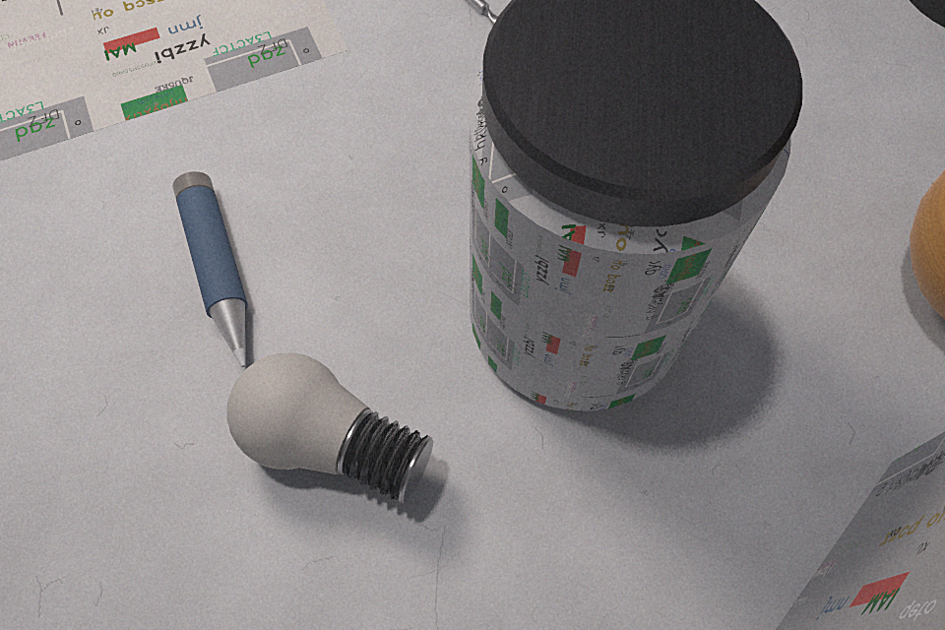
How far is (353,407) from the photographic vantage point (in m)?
0.28

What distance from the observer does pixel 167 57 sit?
1.282ft

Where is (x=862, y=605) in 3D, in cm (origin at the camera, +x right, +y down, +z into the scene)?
(10.6, 7.9, 21.5)

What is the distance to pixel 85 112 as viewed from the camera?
37.6 cm

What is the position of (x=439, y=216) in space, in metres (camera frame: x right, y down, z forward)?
(-0.015, -0.044, 0.351)

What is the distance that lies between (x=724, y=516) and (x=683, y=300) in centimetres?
10.5

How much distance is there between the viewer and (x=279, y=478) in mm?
299

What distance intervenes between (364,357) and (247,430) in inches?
2.52

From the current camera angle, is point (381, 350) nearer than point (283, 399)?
No

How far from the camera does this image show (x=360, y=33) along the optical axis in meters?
0.40

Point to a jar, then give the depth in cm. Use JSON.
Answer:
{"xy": [617, 183], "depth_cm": 18.4}

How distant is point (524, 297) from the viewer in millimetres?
240

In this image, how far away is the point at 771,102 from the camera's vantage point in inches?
7.65

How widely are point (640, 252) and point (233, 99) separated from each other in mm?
254

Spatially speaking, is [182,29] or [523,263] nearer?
[523,263]

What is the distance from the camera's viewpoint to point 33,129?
37.1cm

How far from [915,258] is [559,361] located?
0.15 meters
